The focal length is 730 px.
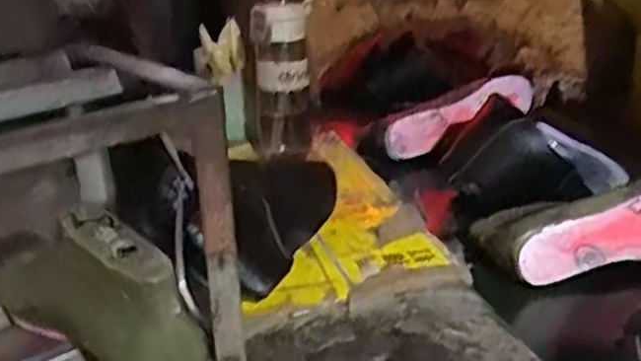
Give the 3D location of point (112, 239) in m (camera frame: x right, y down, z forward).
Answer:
(-0.146, 0.041, 0.508)

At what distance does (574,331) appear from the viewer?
2.290 feet

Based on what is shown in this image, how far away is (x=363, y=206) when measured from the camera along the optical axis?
842 millimetres

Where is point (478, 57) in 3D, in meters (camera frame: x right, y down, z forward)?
(0.241, -0.187, 1.106)

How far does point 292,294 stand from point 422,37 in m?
0.545

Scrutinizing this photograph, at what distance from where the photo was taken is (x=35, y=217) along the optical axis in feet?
2.270

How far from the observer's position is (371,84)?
3.710 ft

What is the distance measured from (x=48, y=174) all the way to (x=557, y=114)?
2.639ft

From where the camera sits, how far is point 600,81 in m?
1.122

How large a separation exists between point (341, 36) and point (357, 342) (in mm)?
550

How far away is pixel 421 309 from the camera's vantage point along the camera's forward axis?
0.647 metres

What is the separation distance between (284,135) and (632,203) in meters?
0.461

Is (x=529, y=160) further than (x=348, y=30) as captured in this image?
No

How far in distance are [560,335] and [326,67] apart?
0.515 meters

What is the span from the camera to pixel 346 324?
0.628 meters

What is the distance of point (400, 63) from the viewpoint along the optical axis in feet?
3.741

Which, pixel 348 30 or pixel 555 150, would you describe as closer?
pixel 555 150

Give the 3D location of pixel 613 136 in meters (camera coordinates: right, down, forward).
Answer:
(0.450, -0.067, 1.118)

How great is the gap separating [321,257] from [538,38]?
58.4 cm

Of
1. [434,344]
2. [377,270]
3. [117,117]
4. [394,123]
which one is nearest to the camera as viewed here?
[117,117]

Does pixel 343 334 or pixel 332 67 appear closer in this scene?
pixel 343 334

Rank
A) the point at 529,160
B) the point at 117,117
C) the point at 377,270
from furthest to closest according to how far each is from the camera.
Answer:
the point at 529,160, the point at 377,270, the point at 117,117

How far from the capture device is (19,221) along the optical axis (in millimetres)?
695
